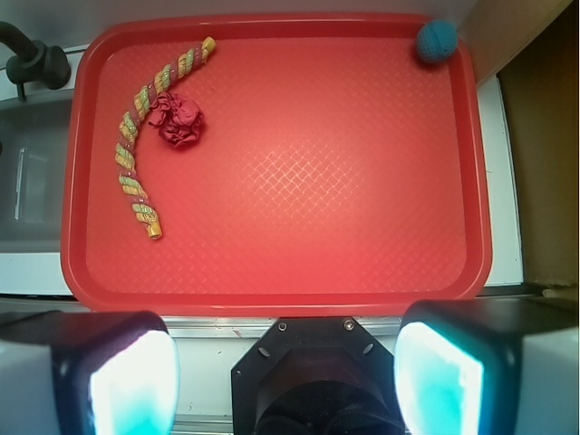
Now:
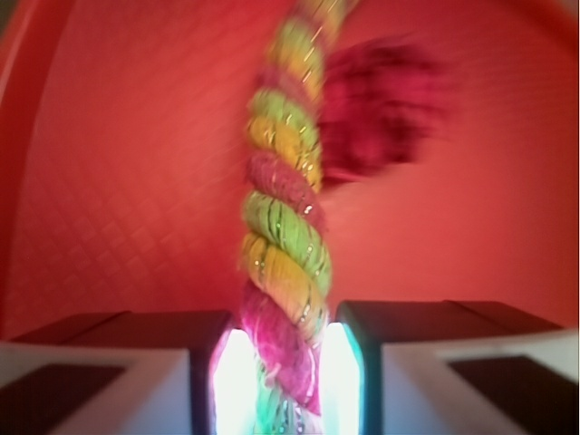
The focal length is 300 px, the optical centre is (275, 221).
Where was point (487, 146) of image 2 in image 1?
[274, 106]
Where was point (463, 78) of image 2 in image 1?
[255, 81]
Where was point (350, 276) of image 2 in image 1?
[217, 177]
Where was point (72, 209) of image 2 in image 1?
[108, 175]
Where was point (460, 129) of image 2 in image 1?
[257, 103]
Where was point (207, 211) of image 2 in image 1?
[155, 164]
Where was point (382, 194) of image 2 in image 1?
[225, 140]
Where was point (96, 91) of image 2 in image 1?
[110, 131]
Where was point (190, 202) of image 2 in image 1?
[149, 162]
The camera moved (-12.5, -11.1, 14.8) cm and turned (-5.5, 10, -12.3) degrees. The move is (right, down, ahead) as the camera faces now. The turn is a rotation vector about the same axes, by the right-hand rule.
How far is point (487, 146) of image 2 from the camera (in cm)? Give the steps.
In image 1: (274, 106)
Lens distortion: too large to triangulate
Depth by eye ≈ 13.6 cm
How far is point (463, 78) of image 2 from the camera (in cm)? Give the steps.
In image 1: (255, 81)
Lens distortion: too large to triangulate
Depth by eye ≈ 13.2 cm
